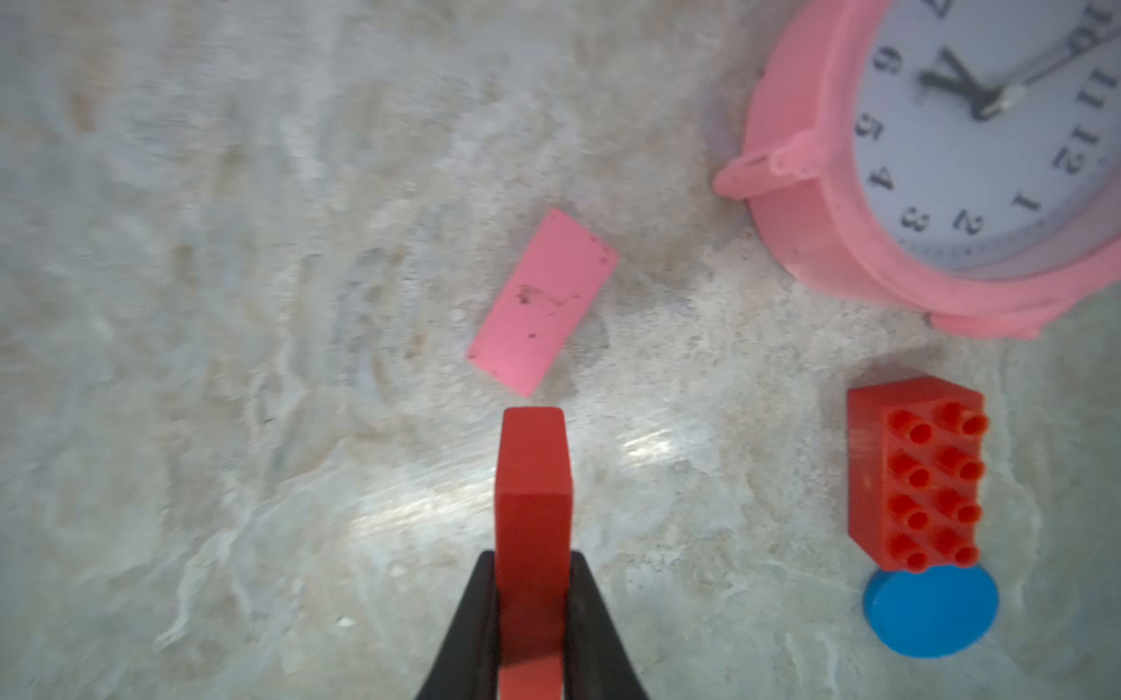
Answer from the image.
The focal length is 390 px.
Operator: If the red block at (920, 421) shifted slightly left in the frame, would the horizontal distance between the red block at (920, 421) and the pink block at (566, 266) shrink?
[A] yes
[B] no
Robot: [A] yes
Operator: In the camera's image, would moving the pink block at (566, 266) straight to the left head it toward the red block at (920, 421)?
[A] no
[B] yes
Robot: [A] no
